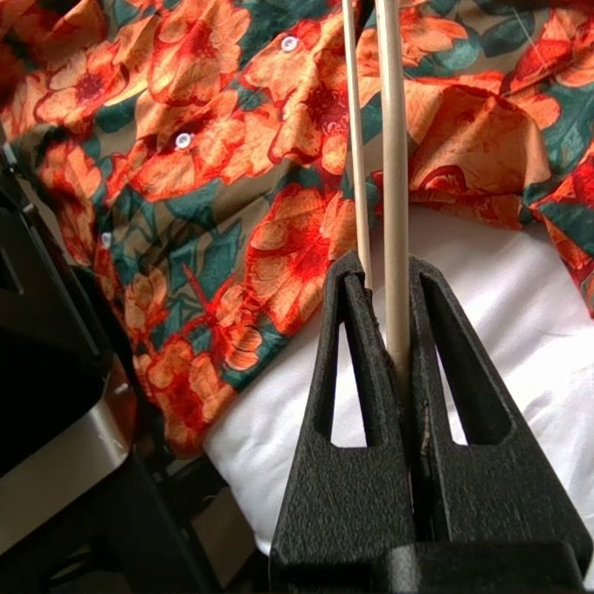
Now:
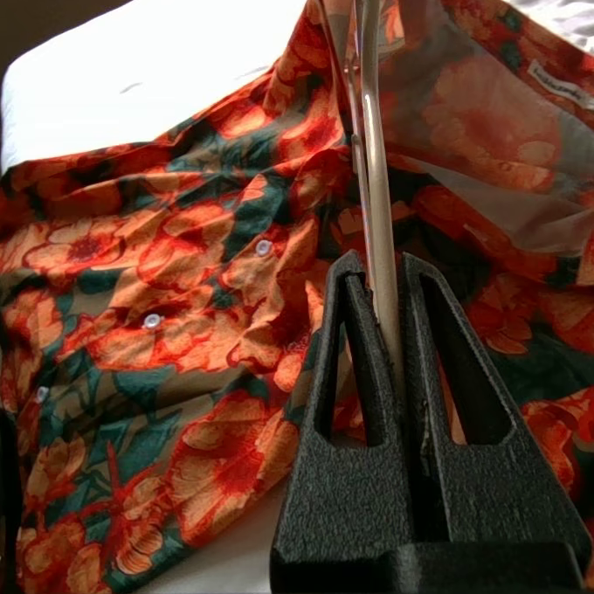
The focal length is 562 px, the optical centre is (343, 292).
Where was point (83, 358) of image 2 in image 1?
[131, 196]
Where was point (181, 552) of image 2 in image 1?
[280, 342]
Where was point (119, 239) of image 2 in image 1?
[119, 66]
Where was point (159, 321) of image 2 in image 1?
[190, 139]
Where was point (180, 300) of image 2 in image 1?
[204, 112]
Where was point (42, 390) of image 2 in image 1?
[105, 236]
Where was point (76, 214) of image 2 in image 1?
[66, 52]
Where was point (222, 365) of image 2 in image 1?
[266, 165]
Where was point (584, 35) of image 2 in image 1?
out of view
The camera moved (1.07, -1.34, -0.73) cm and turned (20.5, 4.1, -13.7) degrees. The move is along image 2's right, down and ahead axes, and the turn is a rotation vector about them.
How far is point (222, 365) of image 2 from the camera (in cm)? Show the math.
In image 1: (266, 165)
Lens distortion: small
Corrected for the turn = (266, 165) rotated by (-20.5, -4.1, 13.7) degrees = (235, 347)
Disparity in y = 347 - 365 = -18 px
Pixels from centre = 347 - 292 = 55 px
Depth = (focal length * move down - pixels from centre * move ahead) / disparity = (562 * (-1.34) - 55 * (-0.73)) / (-18) = (-753.08 - (-40.15)) / (-18) = -712.93 / (-18) = 39.6 cm
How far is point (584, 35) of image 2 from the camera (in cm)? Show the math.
In image 1: out of view, so can't triangulate
Depth by eye: about 56.9 cm
